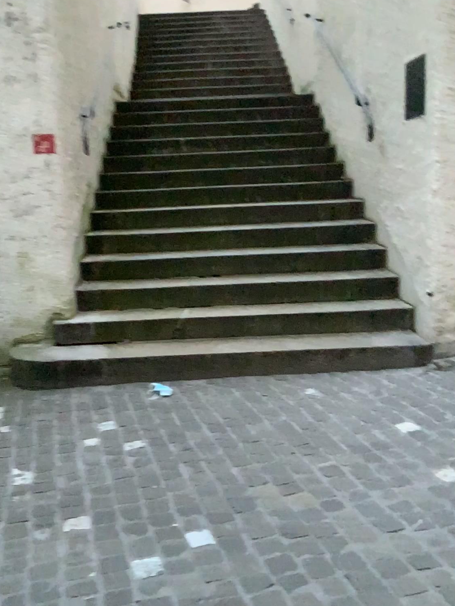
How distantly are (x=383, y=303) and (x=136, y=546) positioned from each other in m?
2.81

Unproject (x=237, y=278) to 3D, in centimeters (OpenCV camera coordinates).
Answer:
(7, -18, 482)

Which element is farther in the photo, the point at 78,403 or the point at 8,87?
the point at 8,87

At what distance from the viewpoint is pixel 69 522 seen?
2499 millimetres

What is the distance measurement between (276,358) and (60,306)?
1528 millimetres

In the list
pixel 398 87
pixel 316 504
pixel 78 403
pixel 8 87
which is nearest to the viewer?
pixel 316 504

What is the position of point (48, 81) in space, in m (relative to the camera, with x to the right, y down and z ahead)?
(-1.20, -1.48, 4.25)

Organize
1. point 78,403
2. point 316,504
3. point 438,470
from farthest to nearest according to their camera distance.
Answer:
point 78,403 > point 438,470 > point 316,504

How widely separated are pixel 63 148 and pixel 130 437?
225 centimetres

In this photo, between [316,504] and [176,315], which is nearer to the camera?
[316,504]

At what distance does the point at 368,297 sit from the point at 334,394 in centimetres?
121

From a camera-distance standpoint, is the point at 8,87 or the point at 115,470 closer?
the point at 115,470

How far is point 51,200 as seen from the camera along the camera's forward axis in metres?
4.36

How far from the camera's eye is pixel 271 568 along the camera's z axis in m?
2.19

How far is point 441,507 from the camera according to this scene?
2507 mm

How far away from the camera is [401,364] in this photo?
13.3 feet

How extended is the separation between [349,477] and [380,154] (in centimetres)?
297

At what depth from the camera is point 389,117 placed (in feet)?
15.6

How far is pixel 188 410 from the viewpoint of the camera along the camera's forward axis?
3552 mm

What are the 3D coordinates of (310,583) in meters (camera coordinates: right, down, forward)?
(0.27, 0.91, 2.11)

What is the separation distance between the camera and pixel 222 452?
3038mm

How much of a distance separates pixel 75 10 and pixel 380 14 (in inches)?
86.6

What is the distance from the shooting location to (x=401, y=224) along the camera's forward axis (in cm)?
473
